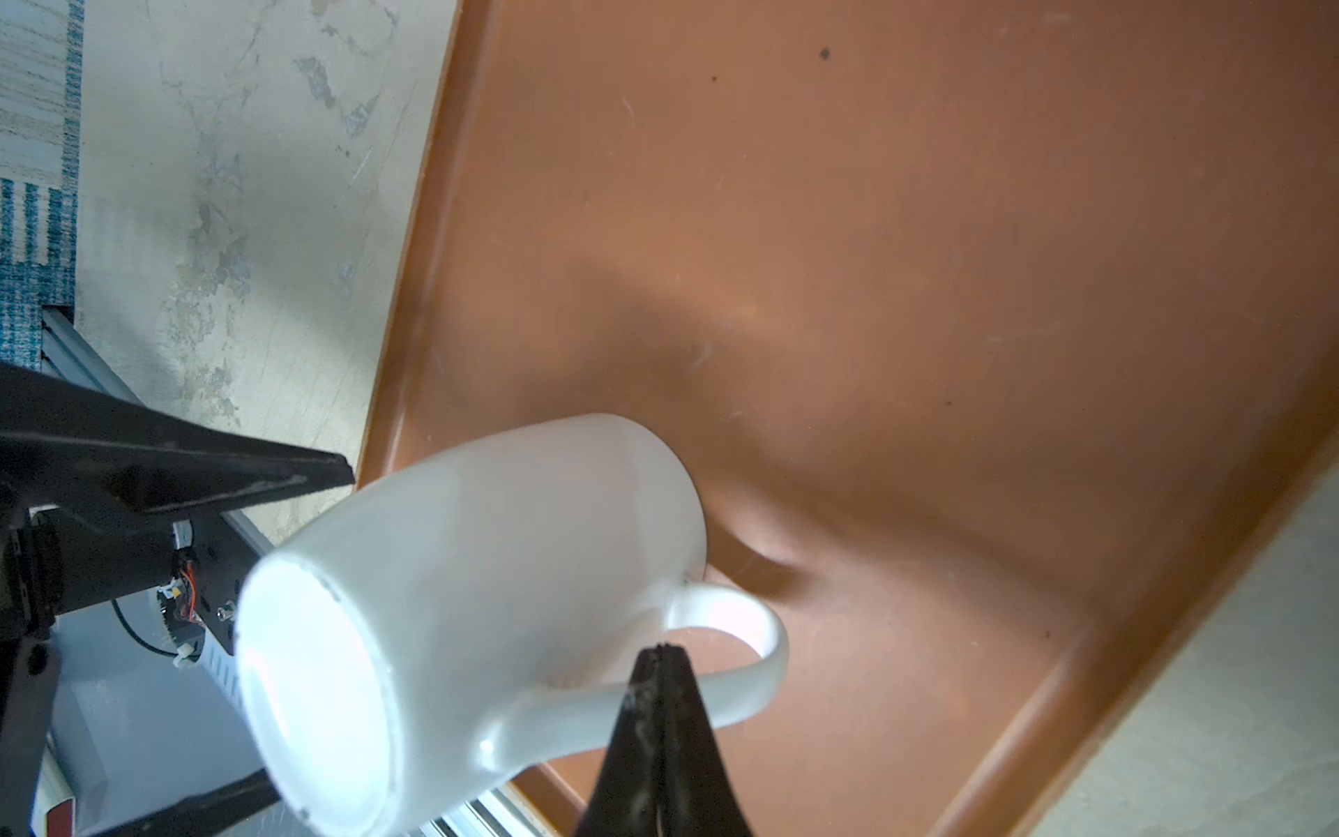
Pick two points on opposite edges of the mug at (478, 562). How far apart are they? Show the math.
Actual size ≈ 6.6 cm
Edge pixels: (442, 452), (544, 760)
Apparent size = sqrt((544 - 442)^2 + (760 - 452)^2) = 324 px
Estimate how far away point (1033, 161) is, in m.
0.114
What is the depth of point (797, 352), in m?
0.143
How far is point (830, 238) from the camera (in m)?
0.136
